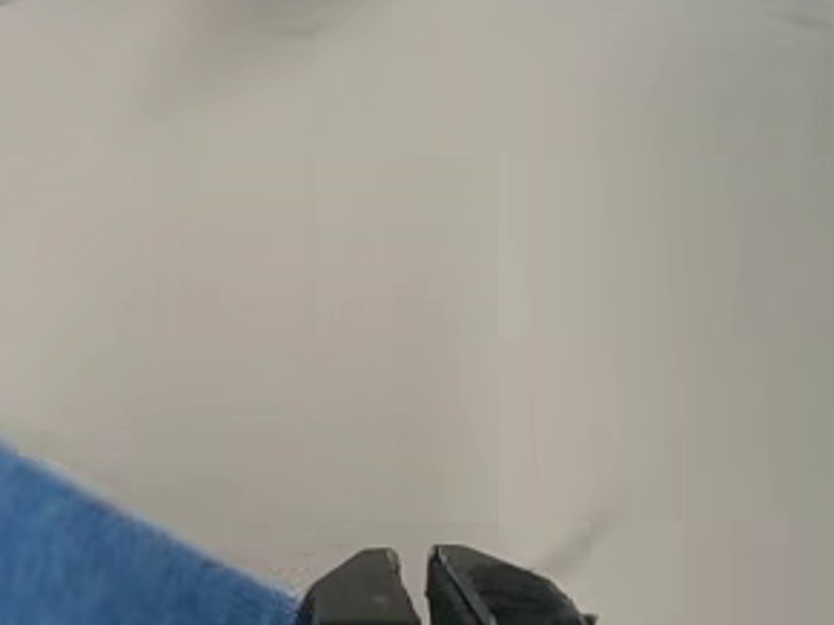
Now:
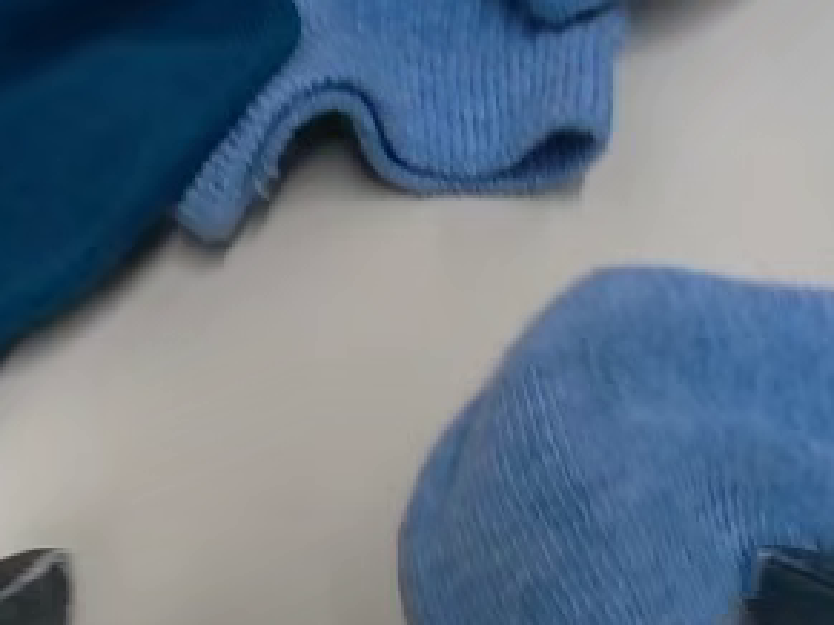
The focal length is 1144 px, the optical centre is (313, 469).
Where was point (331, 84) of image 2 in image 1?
out of view
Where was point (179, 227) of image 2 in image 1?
out of view
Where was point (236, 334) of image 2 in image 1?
out of view
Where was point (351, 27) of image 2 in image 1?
out of view
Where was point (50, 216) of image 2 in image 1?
out of view
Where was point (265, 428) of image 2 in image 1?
out of view
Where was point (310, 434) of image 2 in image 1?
out of view
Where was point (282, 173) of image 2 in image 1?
out of view
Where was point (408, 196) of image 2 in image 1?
out of view
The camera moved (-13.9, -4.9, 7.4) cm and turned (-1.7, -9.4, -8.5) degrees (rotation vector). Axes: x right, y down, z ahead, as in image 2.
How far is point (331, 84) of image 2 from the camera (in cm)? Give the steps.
Match in image 1: out of view, so can't triangulate
Depth ~ 13.3 cm
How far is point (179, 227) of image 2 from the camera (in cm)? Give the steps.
Match in image 1: out of view, so can't triangulate
Depth ~ 13.6 cm
